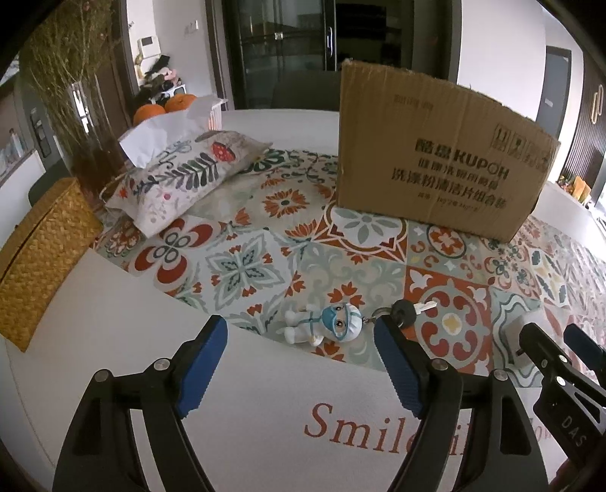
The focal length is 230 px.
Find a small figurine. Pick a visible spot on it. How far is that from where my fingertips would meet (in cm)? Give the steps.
Where the fingertips would meet: pixel (300, 318), depth ≈ 13.1 cm
Small figurine: pixel (339, 323), depth ≈ 13.9 cm
Ahead = object depth − fingertip depth = 13.9 − 13.1 = 0.8 cm
Right of the fingertips ≈ 2.5 cm
Down from the fingertips ≈ 0.6 cm
Distance = √(ahead² + right² + down²) = √(0.8² + 2.5² + 0.6²) = 2.7 cm
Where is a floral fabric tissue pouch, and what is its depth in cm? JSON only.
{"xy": [188, 170], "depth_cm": 23.7}
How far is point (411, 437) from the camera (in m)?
0.104
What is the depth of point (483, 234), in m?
0.207
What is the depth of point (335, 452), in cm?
10.4
